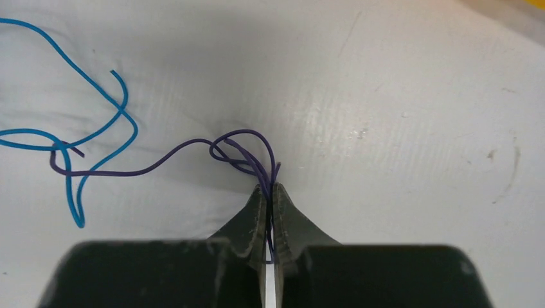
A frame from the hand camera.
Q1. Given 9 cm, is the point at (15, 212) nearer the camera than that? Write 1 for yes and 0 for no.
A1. 0

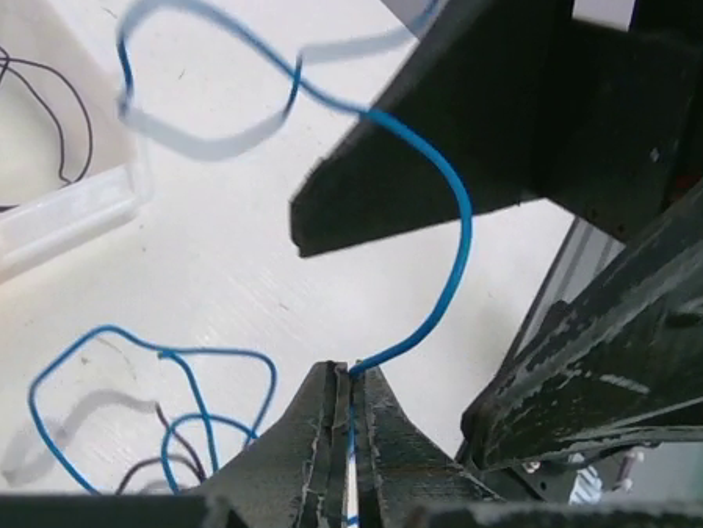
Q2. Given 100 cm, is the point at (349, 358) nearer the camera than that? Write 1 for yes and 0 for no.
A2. 1

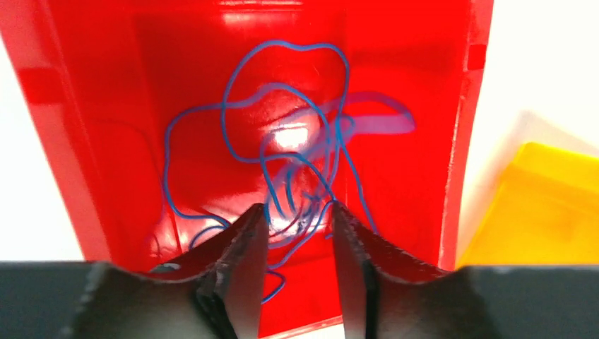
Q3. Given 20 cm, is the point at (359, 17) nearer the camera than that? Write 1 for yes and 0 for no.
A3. 1

